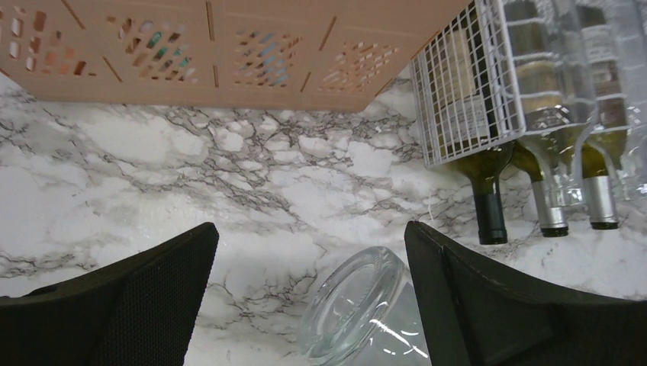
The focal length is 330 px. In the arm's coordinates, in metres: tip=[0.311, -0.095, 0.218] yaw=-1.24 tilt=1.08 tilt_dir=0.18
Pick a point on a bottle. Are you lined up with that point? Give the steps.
Bottle: at (553, 225)
Spot straight below the gripper: (263, 241)
Error right in the image ≈ 0.329 m
Error up in the image ≈ 0.016 m
Image right, in the arm's axes = (cos(yaw), sin(yaw)) = (cos(-1.24), sin(-1.24)) = (0.325, -0.946)
Image up, in the arm's axes = (-sin(yaw), cos(yaw)) = (0.946, 0.325)
Move = error right · image right + error up · image up = 0.329 · (0.325, -0.946) + 0.016 · (0.946, 0.325) = (0.122, -0.306) m
Goal = tip + move = (0.311, -0.095) + (0.122, -0.306) = (0.433, -0.401) m
Length of the move = √(0.122² + (-0.306)²) = 0.329 m
Lined up (within 0.02 m)? 0.329 ≥ 0.02, so no
